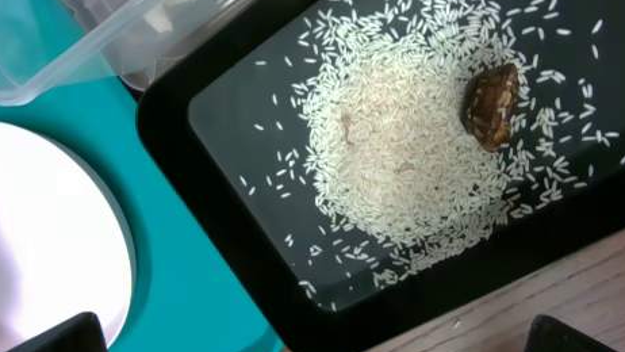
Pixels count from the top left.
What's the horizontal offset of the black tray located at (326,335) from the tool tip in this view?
Best guess: 0.8 cm to the right.
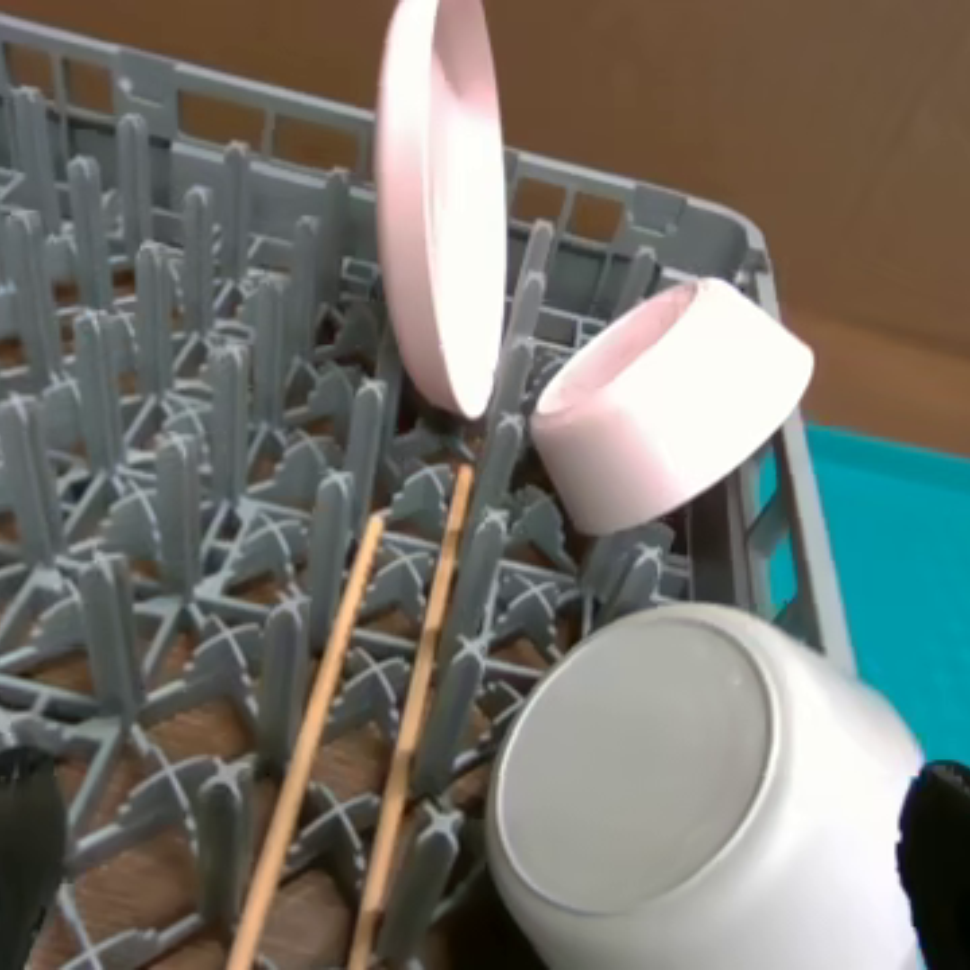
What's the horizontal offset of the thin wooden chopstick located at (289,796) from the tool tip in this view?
Best guess: 6.2 cm to the left.
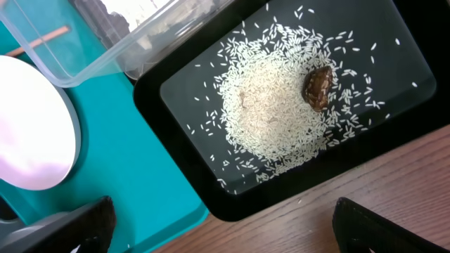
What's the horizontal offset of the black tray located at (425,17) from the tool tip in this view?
Best guess: 17.2 cm to the right.
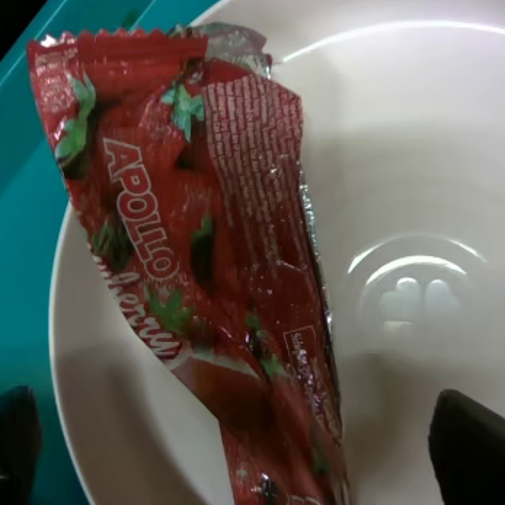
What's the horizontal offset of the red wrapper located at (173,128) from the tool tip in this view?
Best guess: 1.2 cm to the left.
